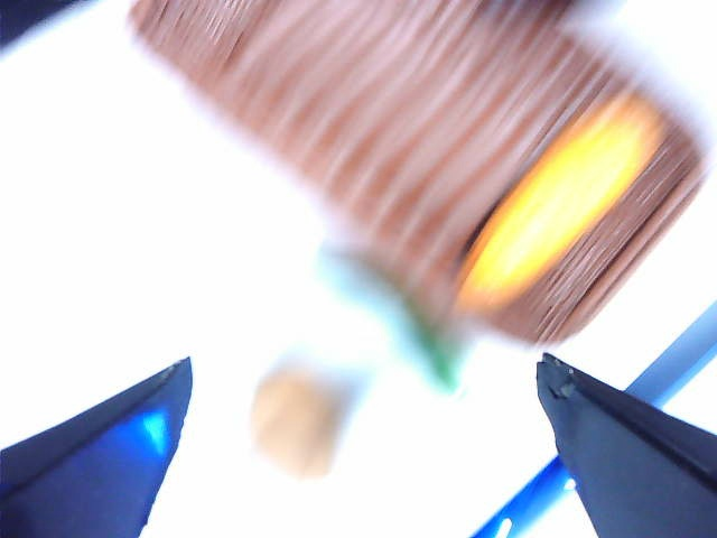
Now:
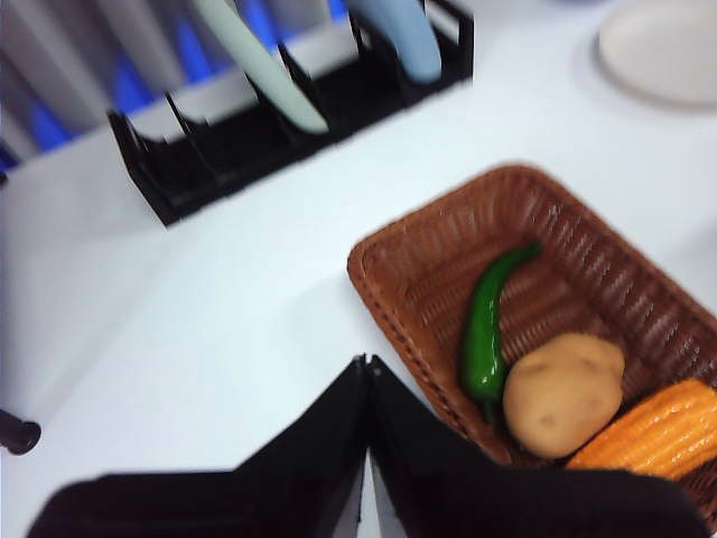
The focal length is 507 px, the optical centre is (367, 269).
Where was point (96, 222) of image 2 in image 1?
out of view
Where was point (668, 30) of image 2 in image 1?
out of view
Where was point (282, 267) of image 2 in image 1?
[89, 118]
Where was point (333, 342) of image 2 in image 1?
[157, 196]
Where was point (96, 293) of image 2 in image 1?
out of view
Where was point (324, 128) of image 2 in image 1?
out of view
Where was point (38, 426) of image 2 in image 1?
out of view
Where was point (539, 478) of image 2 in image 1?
on the gripper
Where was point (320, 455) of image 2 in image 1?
on the gripper
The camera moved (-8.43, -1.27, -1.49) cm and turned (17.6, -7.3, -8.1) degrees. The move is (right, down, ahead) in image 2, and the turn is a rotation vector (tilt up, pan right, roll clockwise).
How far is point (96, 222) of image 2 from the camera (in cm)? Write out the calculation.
In image 1: out of view, so can't triangulate
Depth ≈ 57.8 cm
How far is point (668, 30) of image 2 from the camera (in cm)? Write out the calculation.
In image 1: out of view, so can't triangulate
Depth ≈ 61.7 cm
